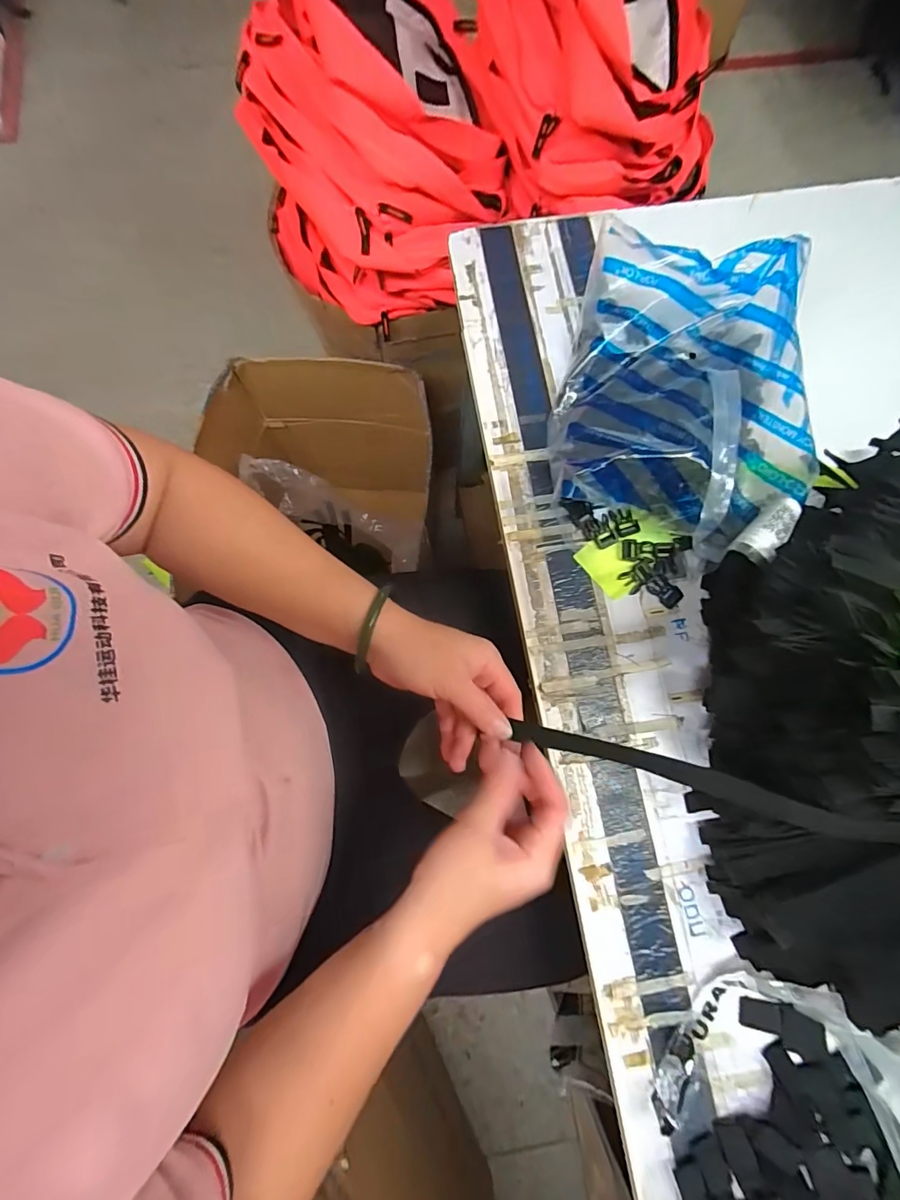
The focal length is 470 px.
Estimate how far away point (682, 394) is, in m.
0.388
